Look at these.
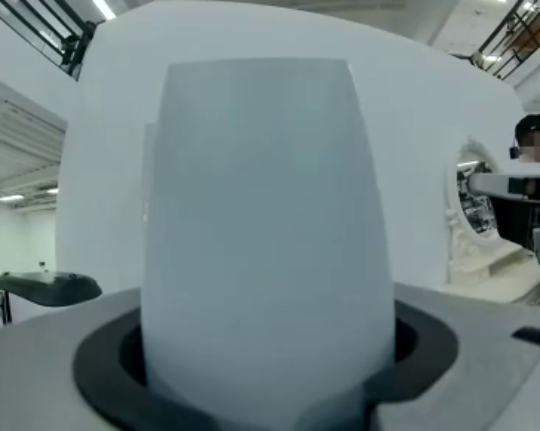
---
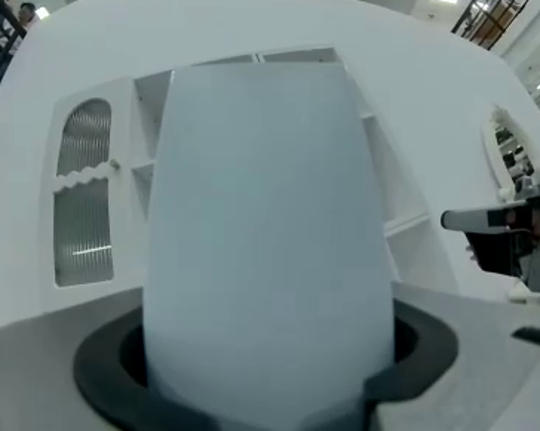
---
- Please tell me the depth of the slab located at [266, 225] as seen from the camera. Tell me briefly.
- Its depth is about 0.08m.
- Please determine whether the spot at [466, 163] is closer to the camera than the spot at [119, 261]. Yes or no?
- no
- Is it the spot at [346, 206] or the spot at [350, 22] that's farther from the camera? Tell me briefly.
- Looks like the spot at [350, 22].
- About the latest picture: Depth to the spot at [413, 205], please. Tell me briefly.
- Looks like 0.54m.
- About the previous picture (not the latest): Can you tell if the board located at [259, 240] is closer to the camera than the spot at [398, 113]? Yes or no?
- yes
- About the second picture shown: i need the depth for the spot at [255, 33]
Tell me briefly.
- Roughly 0.90m.
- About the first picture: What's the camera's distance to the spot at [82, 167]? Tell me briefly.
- It's roughly 1.39m from the lens.
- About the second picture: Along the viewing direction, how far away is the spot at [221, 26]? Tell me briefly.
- 0.90m from the camera.
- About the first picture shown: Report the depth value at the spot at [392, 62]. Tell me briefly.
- 1.28m, roughly.
